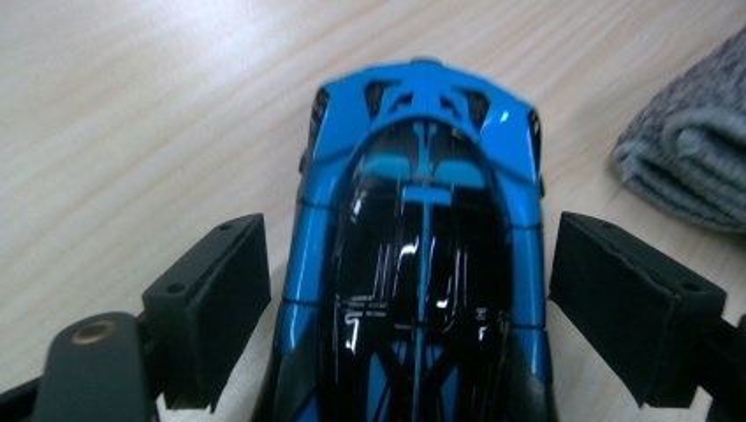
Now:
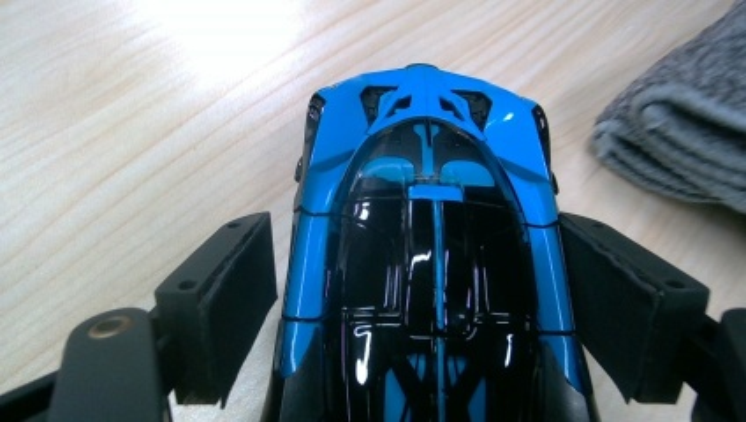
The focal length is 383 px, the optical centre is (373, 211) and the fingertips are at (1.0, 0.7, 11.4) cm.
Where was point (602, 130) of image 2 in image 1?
[627, 152]
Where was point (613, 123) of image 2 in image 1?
[638, 145]
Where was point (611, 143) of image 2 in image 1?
[636, 165]
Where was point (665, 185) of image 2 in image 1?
[694, 212]
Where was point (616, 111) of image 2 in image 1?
[641, 131]
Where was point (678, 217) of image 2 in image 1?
[705, 243]
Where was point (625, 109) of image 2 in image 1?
[652, 130]
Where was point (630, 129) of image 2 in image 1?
[658, 151]
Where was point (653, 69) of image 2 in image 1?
[685, 87]
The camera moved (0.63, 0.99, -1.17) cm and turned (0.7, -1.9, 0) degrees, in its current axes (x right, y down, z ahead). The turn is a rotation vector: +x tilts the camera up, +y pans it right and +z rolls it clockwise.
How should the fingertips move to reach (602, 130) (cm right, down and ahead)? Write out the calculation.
Match in image 1: (627, 152)
Lens distortion: small
With the camera's turn undone = (627, 152) rotated by (-0.7, 1.9, 0) degrees = (645, 155)
Parallax in x = 645 - 602 = 43 px
Pixels from centre = 645 - 373 = 272 px
Depth = (focal length * move right - pixels from centre * move ahead) / parallax = (383 * 0.63 - 272 * (-1.17)) / 43 = (241.29 - (-318.24)) / 43 = 559.53 / 43 = 13.0 cm
Right of the camera = (x - centre x) * depth / focal length = (602 - 373) * 13.0 / 383 = 7.8 cm
Down from the camera = (y - centre y) * depth / focal length = (130 - 211) * 13.0 / 383 = -2.7 cm
From the fingertips = (right, down, depth) - fingertips = (7.8, -2.7, 13.0) - (1.0, 0.7, 11.4) = (6.8, -3.4, 1.6) cm
Would closing now pinch that exact spot? no
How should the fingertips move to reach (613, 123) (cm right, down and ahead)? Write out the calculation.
Match in image 1: (638, 145)
Lens distortion: small
With the camera's turn undone = (638, 145) rotated by (-0.7, 1.9, 0) degrees = (657, 148)
Parallax in x = 657 - 613 = 44 px
Pixels from centre = 657 - 373 = 284 px
Depth = (focal length * move right - pixels from centre * move ahead) / parallax = (383 * 0.63 - 284 * (-1.17)) / 44 = (241.29 - (-332.28)) / 44 = 573.57 / 44 = 13.0 cm
Right of the camera = (x - centre x) * depth / focal length = (613 - 373) * 13.0 / 383 = 8.1 cm
Down from the camera = (y - centre y) * depth / focal length = (123 - 211) * 13.0 / 383 = -3.0 cm
From the fingertips = (right, down, depth) - fingertips = (8.1, -3.0, 13.0) - (1.0, 0.7, 11.4) = (7.1, -3.7, 1.6) cm
Would closing now pinch that exact spot? no
